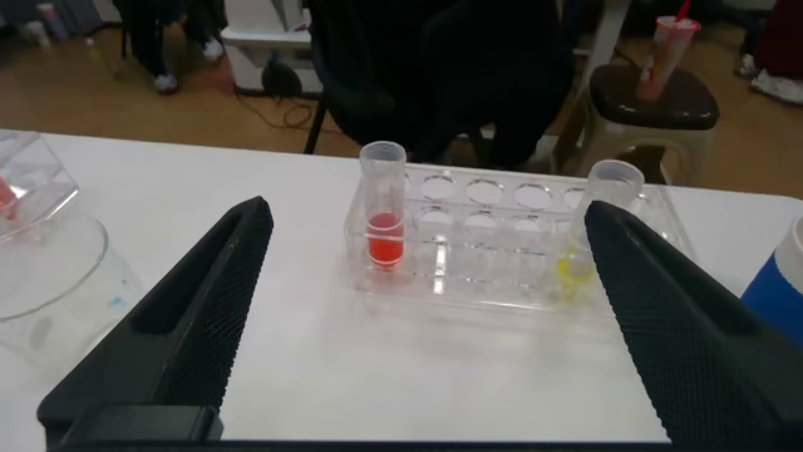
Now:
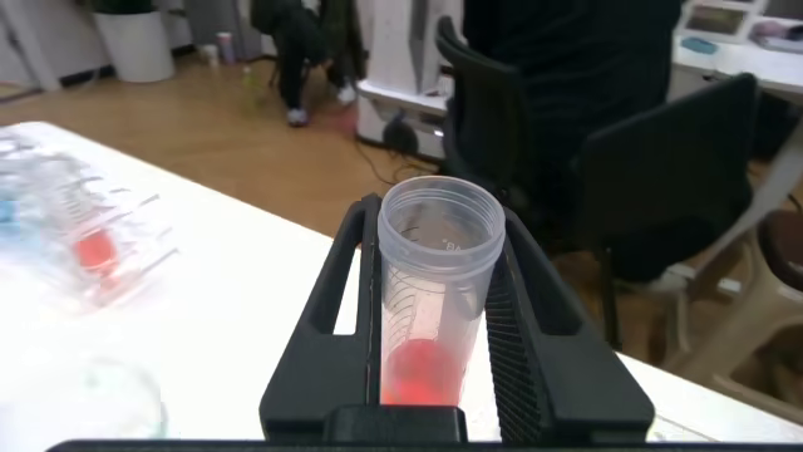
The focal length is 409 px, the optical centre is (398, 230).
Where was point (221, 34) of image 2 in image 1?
[41, 6]
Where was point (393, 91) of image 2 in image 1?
[259, 33]
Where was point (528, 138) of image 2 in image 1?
[379, 41]
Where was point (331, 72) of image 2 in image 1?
[188, 27]
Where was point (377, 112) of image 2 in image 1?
[249, 59]
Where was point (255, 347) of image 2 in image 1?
[171, 236]
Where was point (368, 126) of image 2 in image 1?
[244, 76]
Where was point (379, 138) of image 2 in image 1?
[260, 86]
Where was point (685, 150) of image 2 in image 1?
[506, 23]
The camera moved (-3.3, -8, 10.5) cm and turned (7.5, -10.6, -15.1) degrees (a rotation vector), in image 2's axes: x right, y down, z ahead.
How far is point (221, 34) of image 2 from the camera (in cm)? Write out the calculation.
In image 1: (41, 6)
Lens distortion: small
Corrected for the turn = (41, 6) rotated by (-7.5, 10.6, 15.1) degrees = (223, 31)
Shift in y = 31 − 34 = -3 px, too small to triangulate
Estimated depth ≈ 284.3 cm
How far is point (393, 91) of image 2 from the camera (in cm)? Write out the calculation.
In image 1: (259, 33)
Lens distortion: small
Corrected for the turn = (259, 33) rotated by (-7.5, 10.6, 15.1) degrees = (388, 83)
Shift in y = 83 − 91 = -8 px, too small to triangulate
Estimated depth ≈ 192.6 cm
